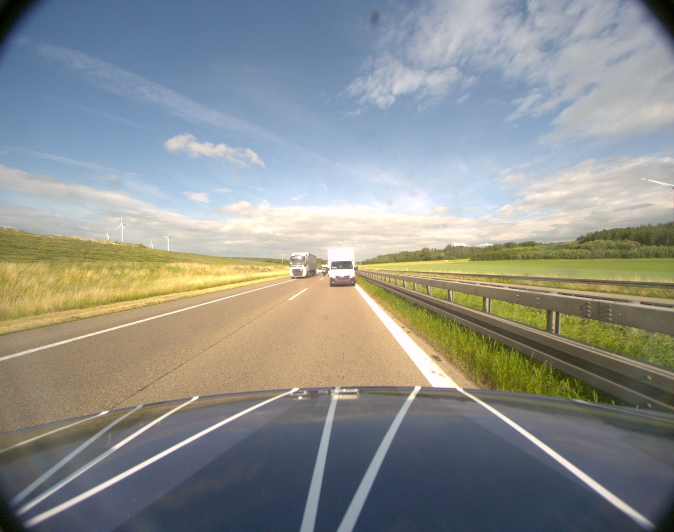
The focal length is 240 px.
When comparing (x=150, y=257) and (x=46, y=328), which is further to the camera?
(x=150, y=257)

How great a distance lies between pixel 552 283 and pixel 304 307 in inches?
794

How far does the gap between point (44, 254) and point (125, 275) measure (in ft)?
57.7

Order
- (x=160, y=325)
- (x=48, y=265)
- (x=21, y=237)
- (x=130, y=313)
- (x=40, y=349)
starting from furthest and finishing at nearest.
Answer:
1. (x=21, y=237)
2. (x=48, y=265)
3. (x=130, y=313)
4. (x=160, y=325)
5. (x=40, y=349)

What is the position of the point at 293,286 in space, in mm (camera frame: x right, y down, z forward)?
(-3951, 1574, 21070)

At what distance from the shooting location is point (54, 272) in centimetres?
2185

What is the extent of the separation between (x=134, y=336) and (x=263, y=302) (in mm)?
5634

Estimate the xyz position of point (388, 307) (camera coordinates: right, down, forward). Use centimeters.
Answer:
(191, 148, 902)

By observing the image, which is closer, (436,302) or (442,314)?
(442,314)

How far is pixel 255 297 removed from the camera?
13.7 m

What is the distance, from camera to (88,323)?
852cm

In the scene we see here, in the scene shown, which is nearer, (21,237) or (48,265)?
(48,265)

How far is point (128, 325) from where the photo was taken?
25.2ft

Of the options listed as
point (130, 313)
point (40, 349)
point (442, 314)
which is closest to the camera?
point (442, 314)

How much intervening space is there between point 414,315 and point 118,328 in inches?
354

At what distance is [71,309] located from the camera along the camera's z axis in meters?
11.0

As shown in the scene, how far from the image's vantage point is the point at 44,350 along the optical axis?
544cm

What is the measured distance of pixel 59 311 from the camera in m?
10.4

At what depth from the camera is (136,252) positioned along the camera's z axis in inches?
2324

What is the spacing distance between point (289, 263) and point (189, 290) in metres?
16.6

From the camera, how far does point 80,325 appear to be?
26.8 ft

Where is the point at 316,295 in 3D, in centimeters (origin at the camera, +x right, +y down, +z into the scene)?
(-132, 157, 1398)

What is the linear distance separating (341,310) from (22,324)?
1165cm
